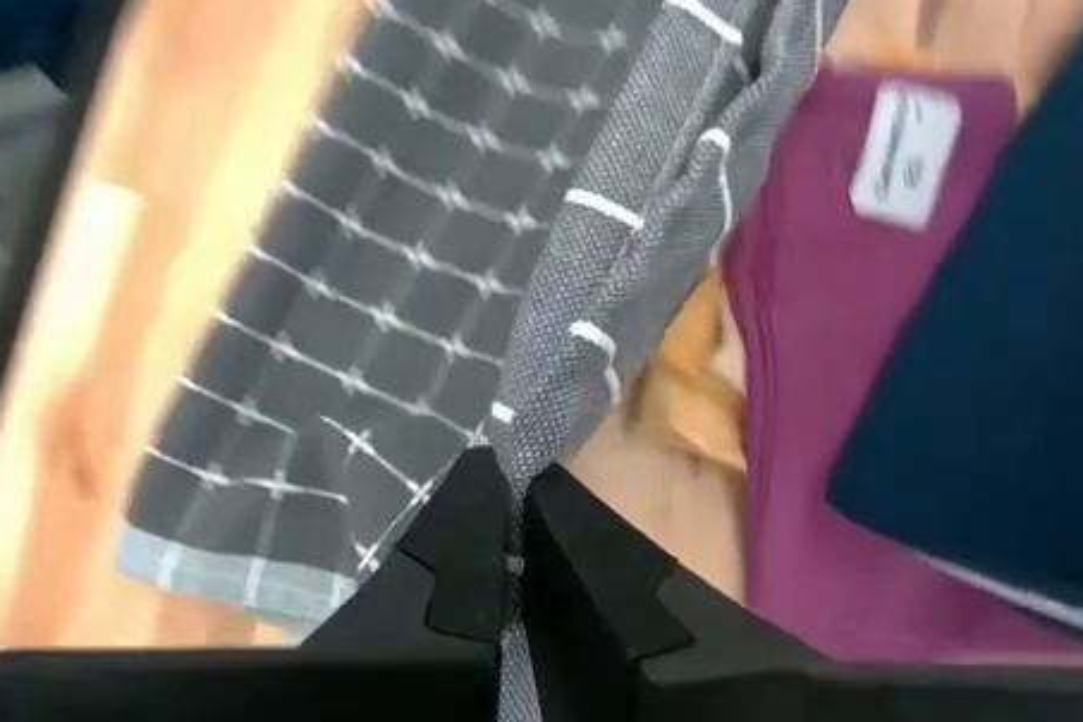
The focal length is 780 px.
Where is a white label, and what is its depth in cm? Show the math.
Position in the image: (916, 118)
Edge pixels: (865, 143), (948, 166)
Apparent size = √((948 - 865)² + (166 - 143)²) = 86 px
Real size ≈ 3.5 cm
Depth = focal length × real size / apparent size = 780 × 3.5 / 86 = 31.7 cm
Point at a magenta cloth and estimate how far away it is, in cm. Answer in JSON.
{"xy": [830, 268], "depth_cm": 29.7}
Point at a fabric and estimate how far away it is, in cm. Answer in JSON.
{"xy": [1017, 467], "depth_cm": 27.9}
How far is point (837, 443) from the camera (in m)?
0.289
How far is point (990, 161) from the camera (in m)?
0.306
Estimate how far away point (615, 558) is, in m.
0.074
